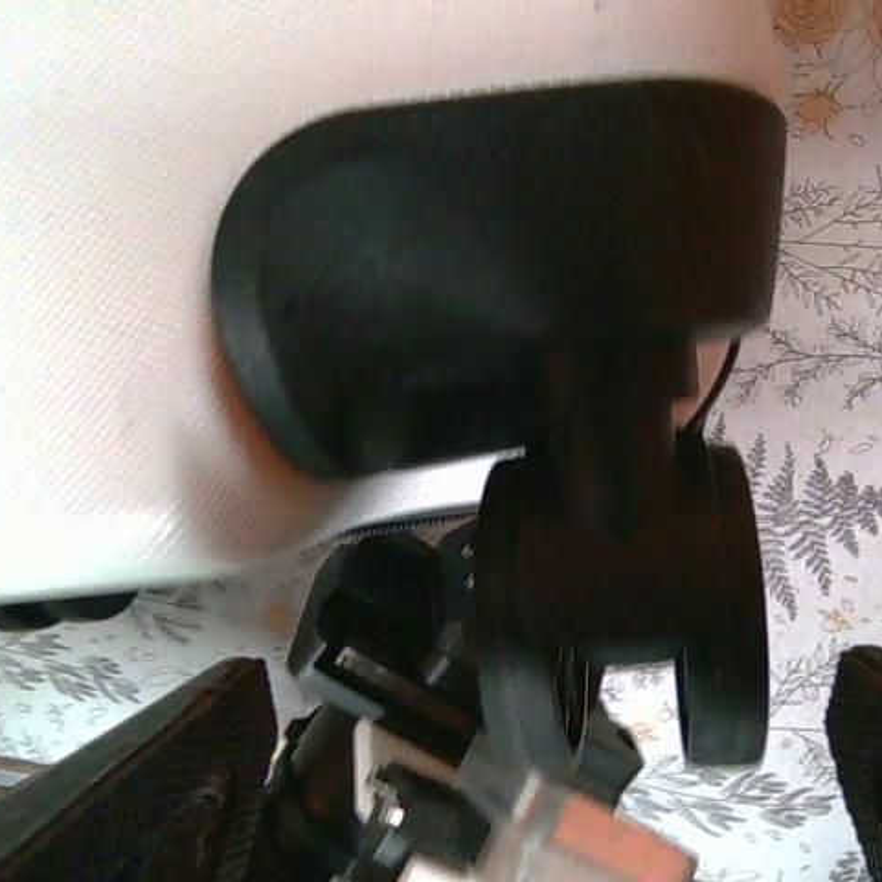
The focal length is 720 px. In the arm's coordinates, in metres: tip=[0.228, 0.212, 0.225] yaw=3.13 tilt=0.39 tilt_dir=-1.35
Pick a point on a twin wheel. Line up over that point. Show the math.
Twin wheel: pixel (715, 607)
Spot straight below the gripper: (558, 658)
Offset right in the picture ≈ 0.022 m
Offset up in the picture ≈ 0.010 m
Picture right, in the arm's axes = (cos(yaw), sin(yaw)) = (cos(3.13), sin(3.13)) = (-1.000, 0.012)
Picture up, in the arm's axes = (-sin(yaw), cos(yaw)) = (-0.012, -1.000)
Move = offset right * picture right + offset up * picture up = 0.022 * (-1.000, 0.012) + 0.010 * (-0.012, -1.000) = (-0.022, -0.010) m
Goal = tip + move = (0.228, 0.212) + (-0.022, -0.010) = (0.206, 0.202) m
Length of the move = sqrt((-0.022)^2 + (-0.010)^2) = 0.024 m
Lined up before moving (within 0.02 m)? 0.024 >= 0.02, so no
